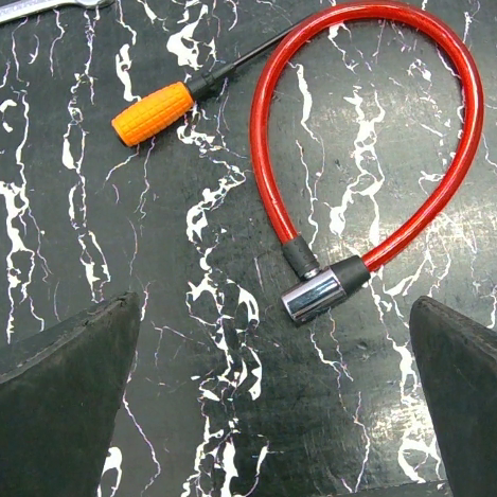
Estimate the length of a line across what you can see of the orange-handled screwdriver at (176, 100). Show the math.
Physical size ≈ 14.1 cm
Edge pixels: (118, 133), (274, 45)
Size in the image = √((274 - 118)² + (133 - 45)²) = 179 px
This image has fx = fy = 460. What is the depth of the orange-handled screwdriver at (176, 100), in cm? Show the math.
Depth = focal length × physical size / size in the image = 460 × 14.1 / 179 = 36.2 cm
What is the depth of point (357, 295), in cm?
32.3
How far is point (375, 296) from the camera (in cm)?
32.1
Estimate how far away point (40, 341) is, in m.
0.100
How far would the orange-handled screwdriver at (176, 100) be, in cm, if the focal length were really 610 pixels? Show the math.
Depth = focal length × physical size / size in the image = 610 × 14.1 / 179 = 48.1 cm
